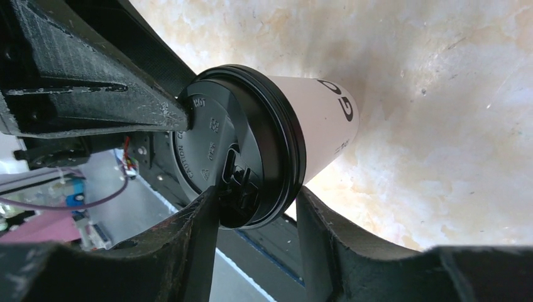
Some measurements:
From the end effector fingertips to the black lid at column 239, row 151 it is 1.4 in.
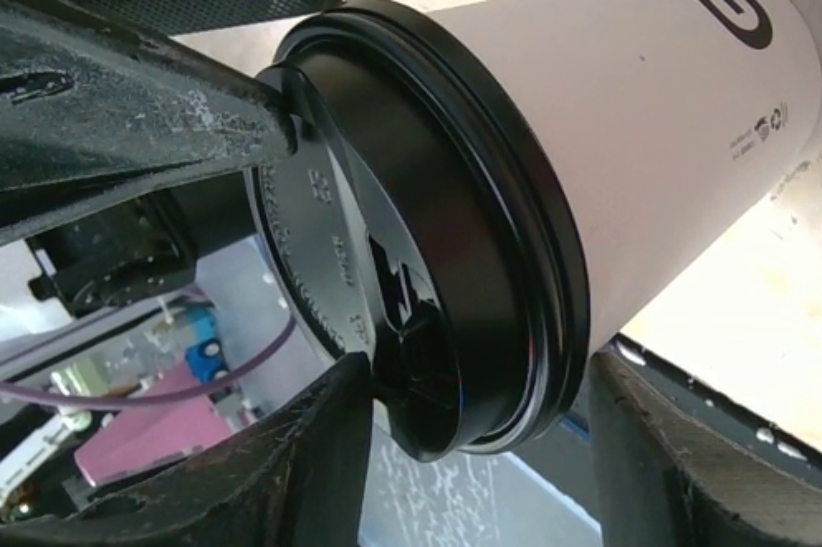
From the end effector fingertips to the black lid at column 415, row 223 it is 2.0 in.
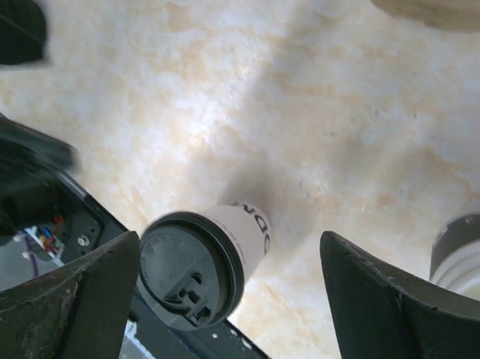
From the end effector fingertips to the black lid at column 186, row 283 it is 4.1 in.
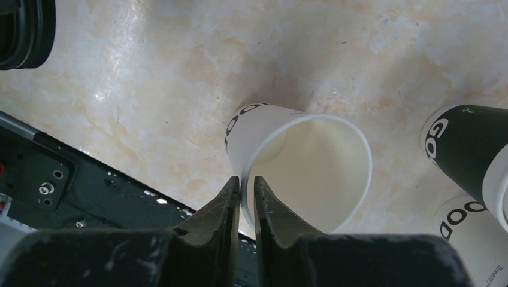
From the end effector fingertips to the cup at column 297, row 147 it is 3.5 in.
